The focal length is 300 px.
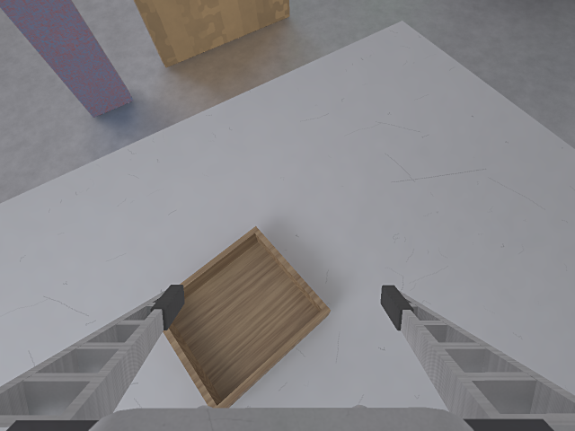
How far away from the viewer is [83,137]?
52.31 inches

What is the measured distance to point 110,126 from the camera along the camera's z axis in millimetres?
1351

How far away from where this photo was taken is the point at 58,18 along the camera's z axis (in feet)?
3.434

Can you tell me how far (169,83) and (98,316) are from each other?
4.822ft

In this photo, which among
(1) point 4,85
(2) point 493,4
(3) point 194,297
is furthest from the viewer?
(2) point 493,4

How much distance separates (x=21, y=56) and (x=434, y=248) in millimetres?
2219

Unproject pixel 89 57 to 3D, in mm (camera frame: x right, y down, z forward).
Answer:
(-770, -616, 1183)

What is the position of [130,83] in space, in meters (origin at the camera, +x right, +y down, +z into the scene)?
(-0.756, -0.635, 1.468)

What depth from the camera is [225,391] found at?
21.2cm

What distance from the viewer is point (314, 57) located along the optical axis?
1.490 meters

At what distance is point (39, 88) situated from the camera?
148.6 cm

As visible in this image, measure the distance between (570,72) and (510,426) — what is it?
6.226ft

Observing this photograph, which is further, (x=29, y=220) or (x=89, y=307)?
(x=29, y=220)

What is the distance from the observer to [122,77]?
149.2cm

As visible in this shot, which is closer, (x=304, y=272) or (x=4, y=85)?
(x=304, y=272)

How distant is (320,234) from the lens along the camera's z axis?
10.42 inches

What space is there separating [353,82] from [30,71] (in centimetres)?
192.2
